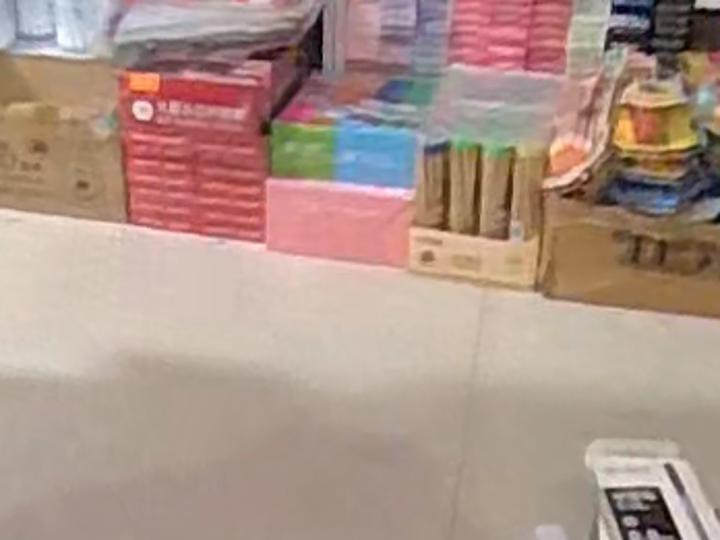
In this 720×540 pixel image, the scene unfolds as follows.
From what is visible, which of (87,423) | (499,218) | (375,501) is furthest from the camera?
(499,218)

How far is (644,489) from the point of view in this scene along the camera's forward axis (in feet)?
2.898

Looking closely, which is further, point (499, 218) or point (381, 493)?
point (499, 218)

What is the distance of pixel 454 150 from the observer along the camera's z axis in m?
1.536

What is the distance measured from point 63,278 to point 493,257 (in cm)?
56.5

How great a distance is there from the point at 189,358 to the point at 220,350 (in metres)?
0.038

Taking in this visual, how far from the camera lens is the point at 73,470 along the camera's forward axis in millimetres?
1261

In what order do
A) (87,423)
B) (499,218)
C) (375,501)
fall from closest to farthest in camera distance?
(375,501)
(87,423)
(499,218)

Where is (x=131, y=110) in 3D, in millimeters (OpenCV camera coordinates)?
(-299, -207, 1601)

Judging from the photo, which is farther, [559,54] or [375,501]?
[559,54]

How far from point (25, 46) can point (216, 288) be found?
0.555 meters

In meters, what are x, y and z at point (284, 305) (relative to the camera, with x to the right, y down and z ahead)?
(-0.095, 0.044, 1.534)

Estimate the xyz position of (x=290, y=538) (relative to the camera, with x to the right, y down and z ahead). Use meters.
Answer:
(-0.066, 0.252, 1.156)

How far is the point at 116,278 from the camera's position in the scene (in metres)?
1.626

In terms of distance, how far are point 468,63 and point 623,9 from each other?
20.3cm

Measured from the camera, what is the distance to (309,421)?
133.0 cm

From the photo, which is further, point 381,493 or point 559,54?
point 559,54

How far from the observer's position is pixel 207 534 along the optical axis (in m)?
1.174

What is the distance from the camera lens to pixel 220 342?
1458mm

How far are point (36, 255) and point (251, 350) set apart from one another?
0.408 metres

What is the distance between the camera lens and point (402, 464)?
1.244 metres

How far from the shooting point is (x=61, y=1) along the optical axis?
181.8 centimetres

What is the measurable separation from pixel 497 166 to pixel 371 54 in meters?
0.299
